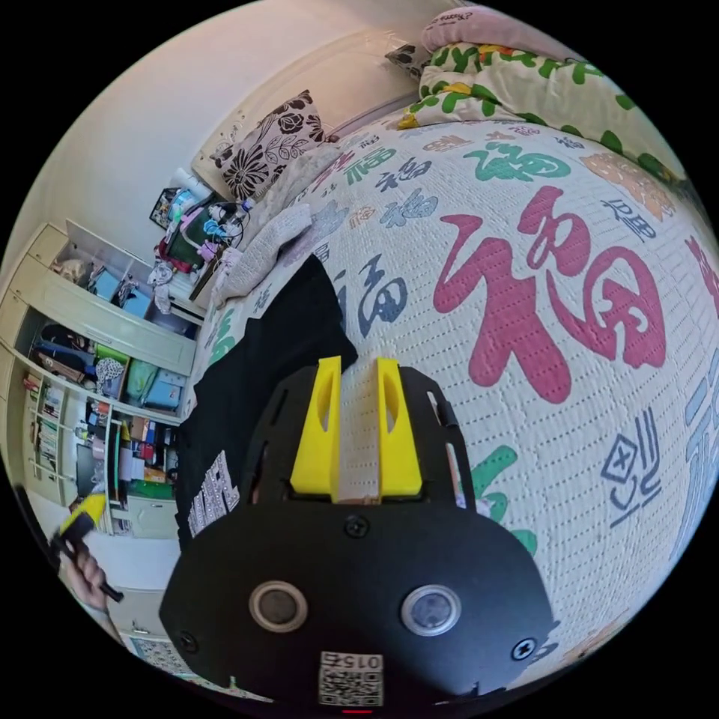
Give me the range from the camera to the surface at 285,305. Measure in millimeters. 319
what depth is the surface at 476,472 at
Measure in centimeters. 11.6
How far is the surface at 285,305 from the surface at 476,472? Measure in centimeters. 32.8
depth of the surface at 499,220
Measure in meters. 0.165
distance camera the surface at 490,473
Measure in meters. 0.111
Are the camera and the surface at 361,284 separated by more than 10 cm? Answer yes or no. yes
